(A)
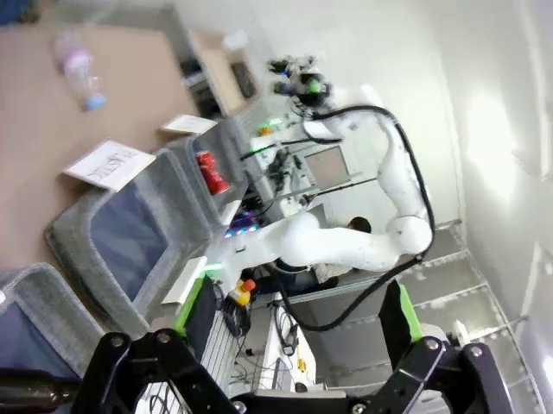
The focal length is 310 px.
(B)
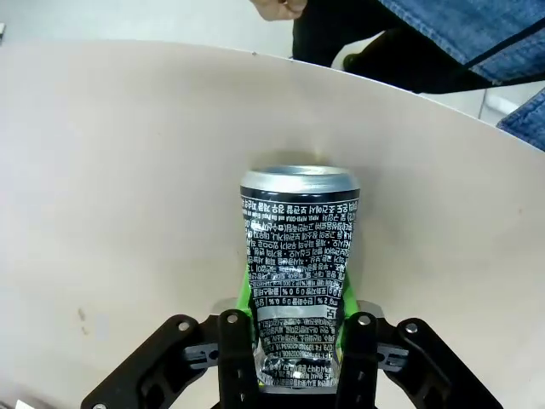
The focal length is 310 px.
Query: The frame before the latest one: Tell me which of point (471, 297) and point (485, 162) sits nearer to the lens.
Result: point (485, 162)
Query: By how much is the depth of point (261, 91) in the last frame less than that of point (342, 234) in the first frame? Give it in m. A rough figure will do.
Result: 0.6 m
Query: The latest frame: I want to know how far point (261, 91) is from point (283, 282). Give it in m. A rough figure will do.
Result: 0.1 m
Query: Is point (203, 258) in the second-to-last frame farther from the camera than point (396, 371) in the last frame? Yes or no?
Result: yes
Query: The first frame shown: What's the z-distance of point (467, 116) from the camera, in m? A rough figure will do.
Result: 2.2 m
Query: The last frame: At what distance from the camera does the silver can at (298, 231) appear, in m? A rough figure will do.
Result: 0.1 m
